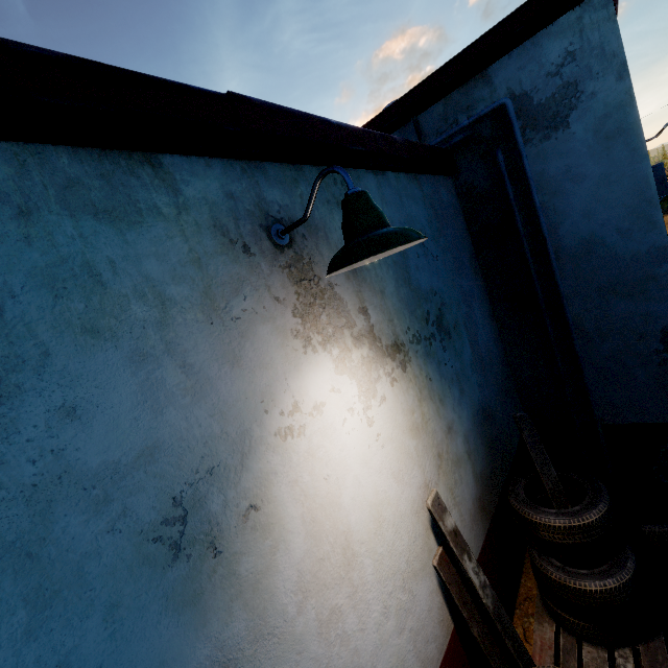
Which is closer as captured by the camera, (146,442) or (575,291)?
(146,442)

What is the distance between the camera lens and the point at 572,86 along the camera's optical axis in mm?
3064

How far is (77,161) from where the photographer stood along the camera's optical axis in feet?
3.74

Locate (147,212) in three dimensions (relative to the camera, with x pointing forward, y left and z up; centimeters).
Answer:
(128, 71, 47)

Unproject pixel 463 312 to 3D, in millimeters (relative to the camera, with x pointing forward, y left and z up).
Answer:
(3416, -1329, 219)

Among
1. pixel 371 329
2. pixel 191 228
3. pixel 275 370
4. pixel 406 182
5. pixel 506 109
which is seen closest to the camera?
pixel 191 228

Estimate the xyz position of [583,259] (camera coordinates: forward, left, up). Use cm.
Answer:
(342, -256, 76)

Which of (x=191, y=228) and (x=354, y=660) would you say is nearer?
(x=191, y=228)

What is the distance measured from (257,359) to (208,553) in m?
0.75

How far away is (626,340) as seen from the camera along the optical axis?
342 centimetres

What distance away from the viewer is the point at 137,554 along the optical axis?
1060 millimetres

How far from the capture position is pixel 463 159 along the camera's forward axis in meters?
3.78

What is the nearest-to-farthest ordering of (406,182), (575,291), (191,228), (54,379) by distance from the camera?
(54,379) → (191,228) → (406,182) → (575,291)

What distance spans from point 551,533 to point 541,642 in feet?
3.21

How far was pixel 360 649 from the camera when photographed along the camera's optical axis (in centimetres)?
164

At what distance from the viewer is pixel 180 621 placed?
43.8 inches

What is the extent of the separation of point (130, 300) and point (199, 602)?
1086mm

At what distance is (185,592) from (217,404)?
2.07 feet

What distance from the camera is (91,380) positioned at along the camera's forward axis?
105 centimetres

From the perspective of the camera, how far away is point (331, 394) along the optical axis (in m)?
1.82

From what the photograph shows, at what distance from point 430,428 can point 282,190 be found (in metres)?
1.93

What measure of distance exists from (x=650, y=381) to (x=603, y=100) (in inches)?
107
